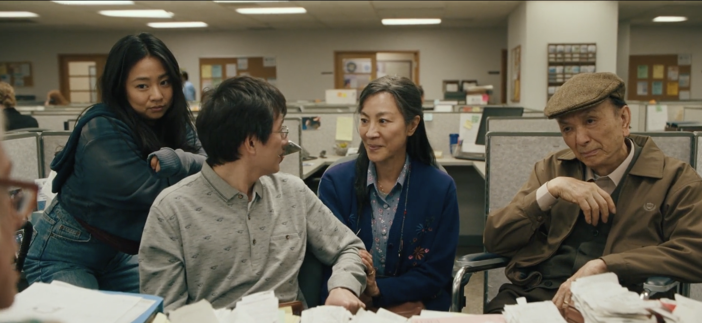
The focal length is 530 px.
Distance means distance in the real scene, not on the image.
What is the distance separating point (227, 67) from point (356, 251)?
10182 millimetres

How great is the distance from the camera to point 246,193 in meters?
1.29

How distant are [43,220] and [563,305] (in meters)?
1.40

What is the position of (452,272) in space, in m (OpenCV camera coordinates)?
(0.32, 0.35, 1.69)

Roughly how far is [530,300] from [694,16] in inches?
368

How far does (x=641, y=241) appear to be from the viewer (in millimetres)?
1396

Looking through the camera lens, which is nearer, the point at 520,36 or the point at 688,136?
the point at 688,136

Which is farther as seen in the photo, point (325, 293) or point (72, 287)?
point (325, 293)

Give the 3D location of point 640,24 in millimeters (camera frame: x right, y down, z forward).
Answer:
(5384, -2551, 9844)

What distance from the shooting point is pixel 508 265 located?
159 centimetres

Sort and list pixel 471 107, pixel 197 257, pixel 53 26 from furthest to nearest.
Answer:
1. pixel 53 26
2. pixel 471 107
3. pixel 197 257

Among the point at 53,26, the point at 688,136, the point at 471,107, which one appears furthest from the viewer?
the point at 53,26

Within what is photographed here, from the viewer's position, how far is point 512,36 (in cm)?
876

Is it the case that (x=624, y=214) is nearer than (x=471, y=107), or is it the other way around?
(x=624, y=214)

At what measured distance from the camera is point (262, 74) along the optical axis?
1103 centimetres

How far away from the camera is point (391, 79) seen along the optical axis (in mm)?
1665

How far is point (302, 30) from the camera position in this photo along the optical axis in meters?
10.6

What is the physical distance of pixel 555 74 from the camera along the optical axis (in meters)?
7.47

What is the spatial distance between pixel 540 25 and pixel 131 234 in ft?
23.2

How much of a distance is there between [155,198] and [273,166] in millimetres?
367

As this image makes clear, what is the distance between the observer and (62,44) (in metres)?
10.9

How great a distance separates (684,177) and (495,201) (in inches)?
32.9

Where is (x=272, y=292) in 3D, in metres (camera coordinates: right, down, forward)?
(-0.15, 0.25, 1.01)
